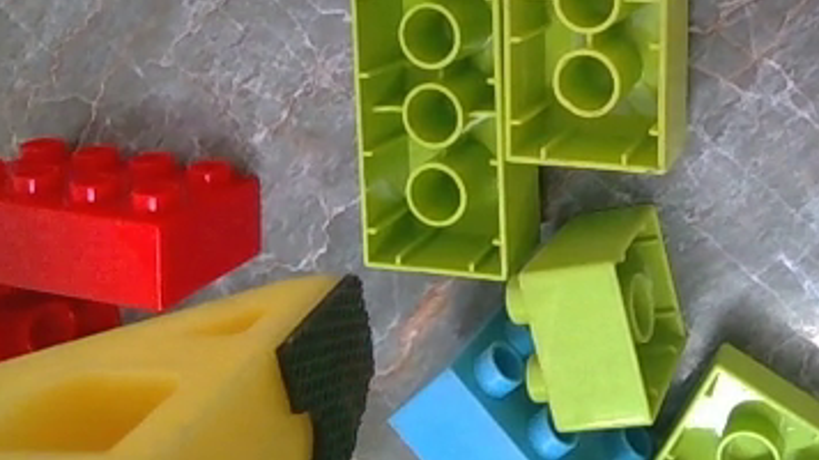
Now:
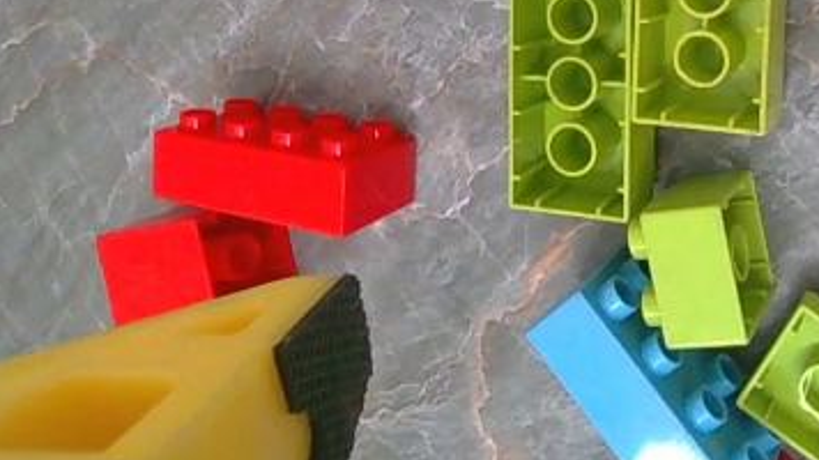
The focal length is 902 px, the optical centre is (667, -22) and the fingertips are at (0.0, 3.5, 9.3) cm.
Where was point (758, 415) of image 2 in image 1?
out of view
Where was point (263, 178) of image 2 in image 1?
[60, 242]
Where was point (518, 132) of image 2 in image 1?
[371, 175]
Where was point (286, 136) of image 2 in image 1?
[88, 191]
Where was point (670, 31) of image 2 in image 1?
[549, 48]
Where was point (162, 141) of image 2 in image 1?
out of view
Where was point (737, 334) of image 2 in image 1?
[639, 410]
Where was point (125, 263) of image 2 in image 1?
out of view
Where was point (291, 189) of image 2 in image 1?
[95, 254]
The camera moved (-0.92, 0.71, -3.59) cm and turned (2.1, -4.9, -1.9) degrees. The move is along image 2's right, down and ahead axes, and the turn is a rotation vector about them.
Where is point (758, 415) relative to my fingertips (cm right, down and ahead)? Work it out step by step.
Match in image 1: out of view, so can't triangulate
Depth by eye ≈ 21.2 cm
Right of the camera = (x - centre x) × depth / focal length = (758 - 667) × 21.2 / 902 = 2.1 cm
Down from the camera = (y - centre y) × depth / focal length = (415 - (-22)) × 21.2 / 902 = 10.3 cm
From the fingertips = (right, down, depth) - fingertips = (2.1, 10.3, 21.2) - (0.0, 3.5, 9.3) = (2.1, 6.8, 11.9) cm
Would closing now pinch that exact spot? no
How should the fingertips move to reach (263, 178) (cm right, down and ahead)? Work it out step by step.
Match in image 1: (60, 242)
Lens distortion: small
Corrected for the turn = (60, 242) rotated by (-2.1, 4.9, 1.9) degrees = (152, 245)
Disparity in x = 152 - 263 = -111 px
Pixels from centre = 152 - 667 = -515 px
Depth = (focal length × move right - pixels from centre × move ahead) / disparity = (902 × (-0.92) - (-515) × (-3.59)) / (-111) = (-829.84 - 1848.85) / (-111) = -2678.69 / (-111) = 24.1 cm
Right of the camera = (x - centre x) × depth / focal length = (263 - 667) × 24.1 / 902 = -10.8 cm
Down from the camera = (y - centre y) × depth / focal length = (178 - (-22)) × 24.1 / 902 = 5.3 cm
From the fingertips = (right, down, depth) - fingertips = (-10.8, 5.3, 24.1) - (0.0, 3.5, 9.3) = (-10.8, 1.8, 14.8) cm
Would closing now pinch that exact spot? no
